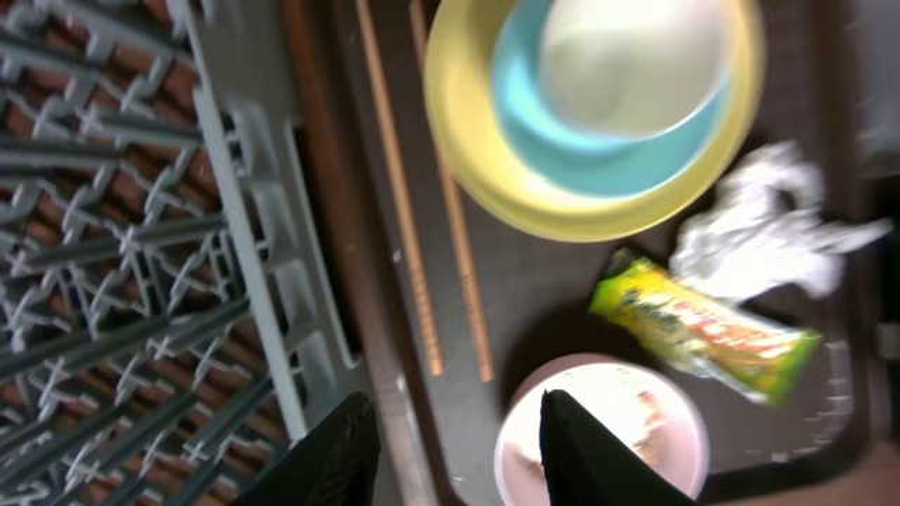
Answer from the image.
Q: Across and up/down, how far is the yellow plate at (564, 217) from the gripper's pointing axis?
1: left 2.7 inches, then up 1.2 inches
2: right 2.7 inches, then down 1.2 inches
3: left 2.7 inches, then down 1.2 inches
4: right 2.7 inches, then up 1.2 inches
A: 2: right 2.7 inches, then down 1.2 inches
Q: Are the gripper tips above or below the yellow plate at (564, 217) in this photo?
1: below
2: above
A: 1: below
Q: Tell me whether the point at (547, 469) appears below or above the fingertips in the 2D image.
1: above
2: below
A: 2: below
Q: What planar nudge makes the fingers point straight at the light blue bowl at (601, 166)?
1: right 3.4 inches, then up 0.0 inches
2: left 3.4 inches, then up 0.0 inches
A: 1: right 3.4 inches, then up 0.0 inches
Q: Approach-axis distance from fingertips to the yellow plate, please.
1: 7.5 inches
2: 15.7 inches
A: 1: 7.5 inches
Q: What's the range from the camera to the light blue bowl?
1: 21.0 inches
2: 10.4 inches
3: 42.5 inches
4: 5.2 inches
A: 2: 10.4 inches
